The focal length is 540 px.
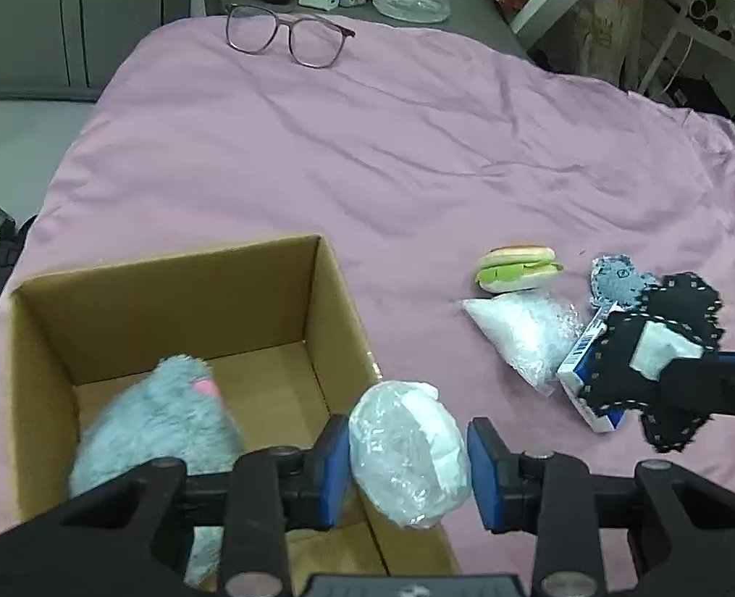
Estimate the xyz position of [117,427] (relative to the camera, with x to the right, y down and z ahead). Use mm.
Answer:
(-107, 54, 207)

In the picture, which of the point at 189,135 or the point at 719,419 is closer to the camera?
the point at 719,419

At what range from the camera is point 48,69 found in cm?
110.3

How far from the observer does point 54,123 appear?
3.649ft

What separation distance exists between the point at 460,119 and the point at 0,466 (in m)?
0.472

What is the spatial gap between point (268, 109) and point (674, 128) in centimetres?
49.3

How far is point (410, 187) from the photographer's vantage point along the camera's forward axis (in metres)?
0.430

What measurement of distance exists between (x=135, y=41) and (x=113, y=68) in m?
0.098

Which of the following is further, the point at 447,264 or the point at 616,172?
the point at 616,172

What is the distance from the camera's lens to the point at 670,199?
48.9cm

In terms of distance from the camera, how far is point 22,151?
3.437 ft

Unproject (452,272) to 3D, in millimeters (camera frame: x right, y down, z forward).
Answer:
(60, -18, 384)

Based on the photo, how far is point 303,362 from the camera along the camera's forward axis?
1.037 feet

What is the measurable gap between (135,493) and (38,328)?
19.1 cm

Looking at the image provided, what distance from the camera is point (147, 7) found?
3.313ft

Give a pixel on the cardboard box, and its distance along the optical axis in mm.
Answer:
[187,289], 253 mm

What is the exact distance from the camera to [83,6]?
98.8 centimetres

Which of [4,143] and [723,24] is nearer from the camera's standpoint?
[723,24]
